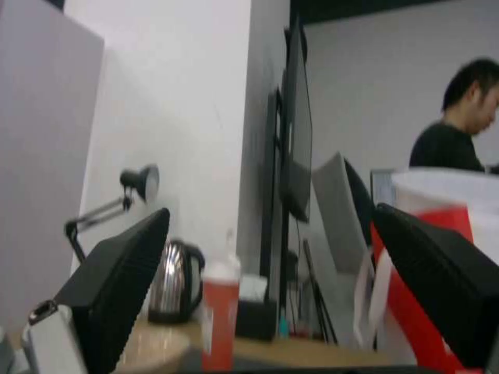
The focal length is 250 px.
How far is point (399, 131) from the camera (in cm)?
311.2
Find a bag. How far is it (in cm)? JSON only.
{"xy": [404, 311], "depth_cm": 35.8}
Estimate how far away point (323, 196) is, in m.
2.16
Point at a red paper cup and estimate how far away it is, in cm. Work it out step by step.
Pixel: (218, 316)
Endpoints: (202, 310), (236, 311)
Size in pixels = sqrt((236 - 202)^2 + (311 - 310)^2) = 34 px
Physical size ≈ 6.7 cm
Depth = focal length * physical size / size in pixels = 250 * 6.7 / 34 = 49.3 cm
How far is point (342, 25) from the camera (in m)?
3.58
